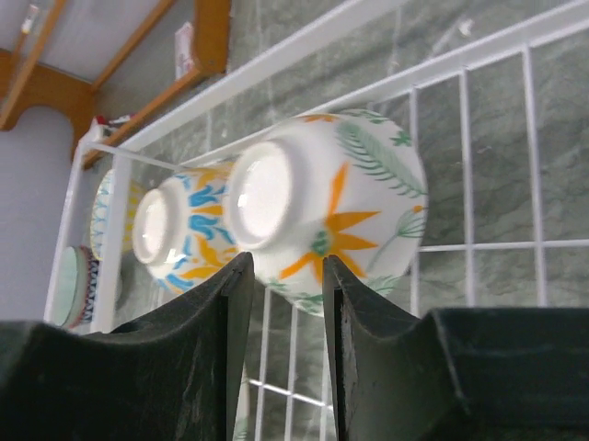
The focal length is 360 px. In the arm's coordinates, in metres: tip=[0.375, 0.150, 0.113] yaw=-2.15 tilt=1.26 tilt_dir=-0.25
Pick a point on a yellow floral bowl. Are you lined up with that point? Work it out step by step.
Yellow floral bowl: at (332, 184)
Going straight down, the gripper lands at: (415, 275)
Gap right in the image ≈ 0.009 m, ignoring height (the point only appears left of the landing spot because of the viewpoint)
Gap up in the image ≈ 0.033 m
Image right, in the arm's axes = (cos(yaw), sin(yaw)) = (cos(-2.15), sin(-2.15)) = (-0.547, -0.837)
Image up, in the arm's axes = (-sin(yaw), cos(yaw)) = (0.837, -0.547)
Move = gap right × image right + gap up × image up = 0.009 × (-0.547, -0.837) + 0.033 × (0.837, -0.547) = (0.023, -0.026) m
Target = tip + move = (0.375, 0.150) + (0.023, -0.026) = (0.398, 0.124) m
Length of the move = √(0.023² + (-0.026)²) = 0.035 m
Lined up (within 0.02 m)? 0.035 ≥ 0.02, so no
